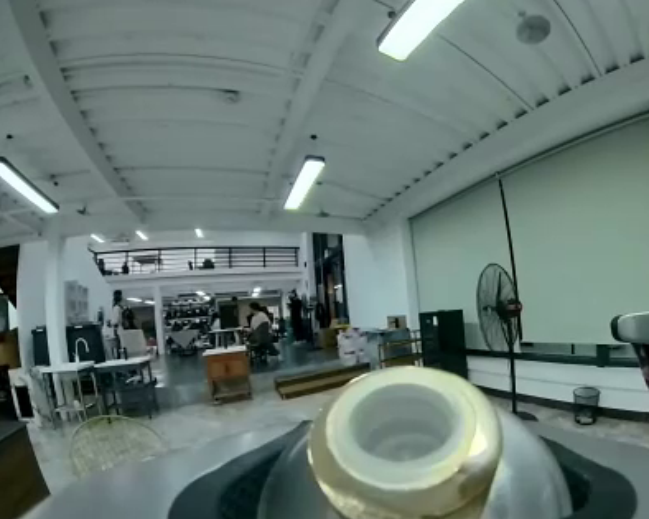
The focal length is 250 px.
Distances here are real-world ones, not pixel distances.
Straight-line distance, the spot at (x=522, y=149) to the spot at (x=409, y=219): 2.24 metres.
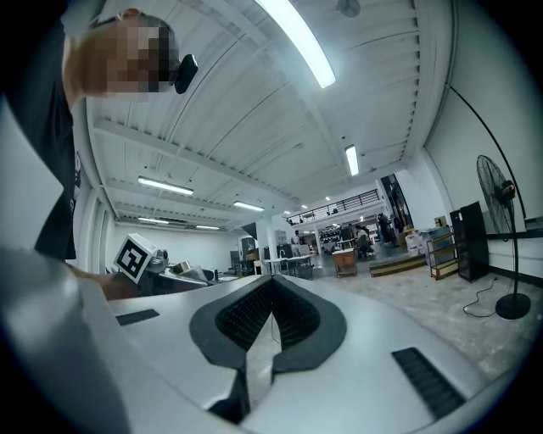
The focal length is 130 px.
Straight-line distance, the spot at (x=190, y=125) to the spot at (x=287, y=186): 2.88 metres.
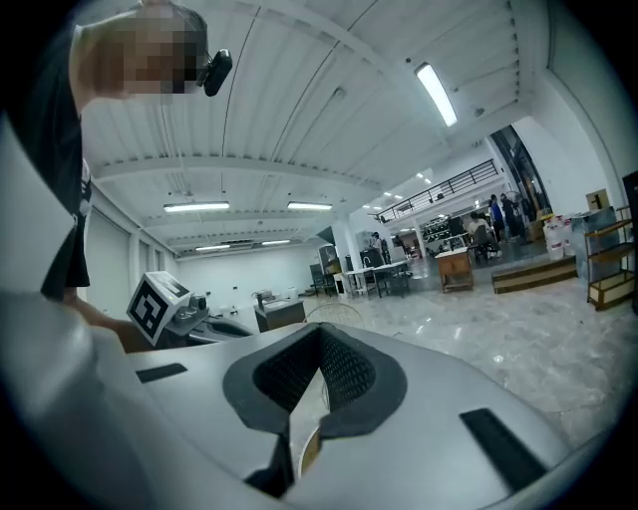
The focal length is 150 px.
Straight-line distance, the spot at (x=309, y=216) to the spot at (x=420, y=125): 3.63 metres.
